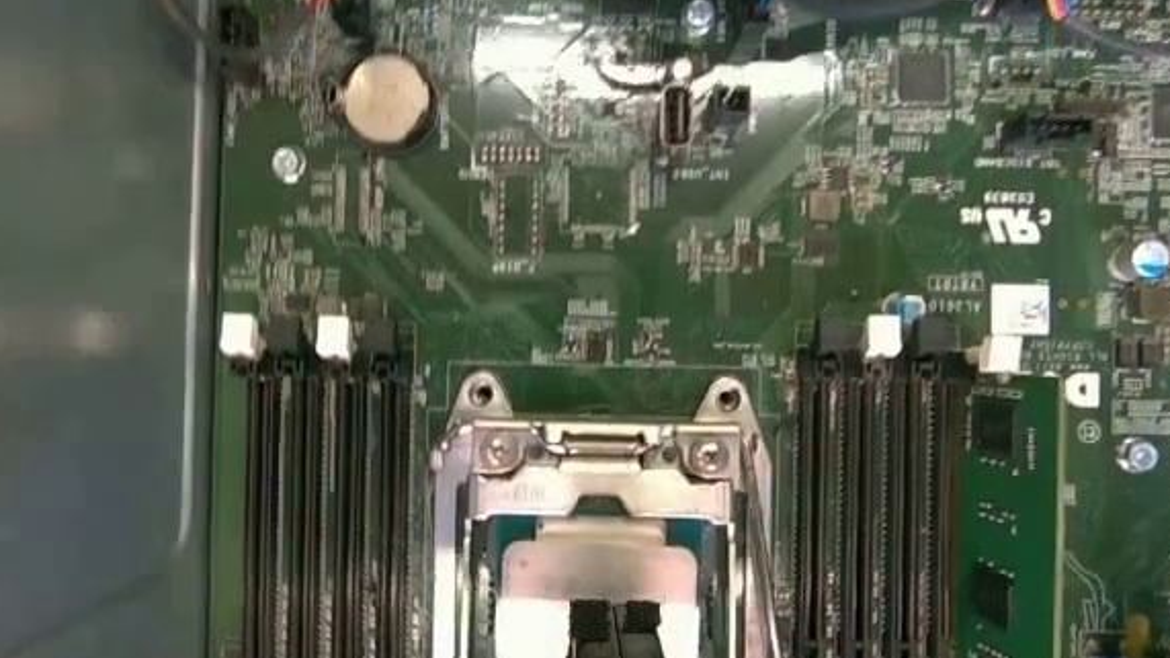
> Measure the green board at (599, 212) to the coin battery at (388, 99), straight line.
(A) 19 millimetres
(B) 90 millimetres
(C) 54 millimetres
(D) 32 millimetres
(C) 54 millimetres
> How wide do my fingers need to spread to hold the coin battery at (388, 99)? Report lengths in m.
0.021 metres.
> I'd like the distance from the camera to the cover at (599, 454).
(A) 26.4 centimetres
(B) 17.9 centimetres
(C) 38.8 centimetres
(B) 17.9 centimetres
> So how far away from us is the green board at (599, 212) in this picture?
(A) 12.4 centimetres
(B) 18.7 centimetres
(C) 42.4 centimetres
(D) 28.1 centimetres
(B) 18.7 centimetres
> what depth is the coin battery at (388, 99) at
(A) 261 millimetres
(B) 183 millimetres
(B) 183 millimetres
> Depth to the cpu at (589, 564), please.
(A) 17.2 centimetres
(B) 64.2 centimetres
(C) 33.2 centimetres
(A) 17.2 centimetres
